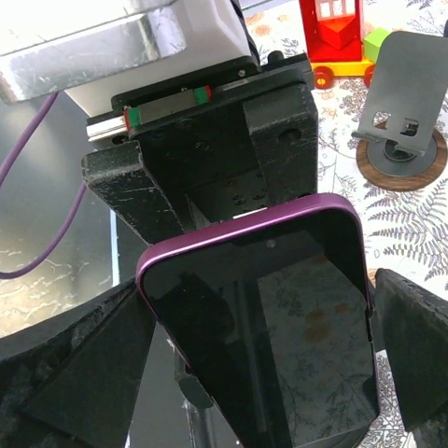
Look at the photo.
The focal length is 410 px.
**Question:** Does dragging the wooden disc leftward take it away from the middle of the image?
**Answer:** no

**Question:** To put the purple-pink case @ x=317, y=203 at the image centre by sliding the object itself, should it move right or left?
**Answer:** left

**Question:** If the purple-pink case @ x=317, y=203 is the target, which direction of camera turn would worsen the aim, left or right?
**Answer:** left

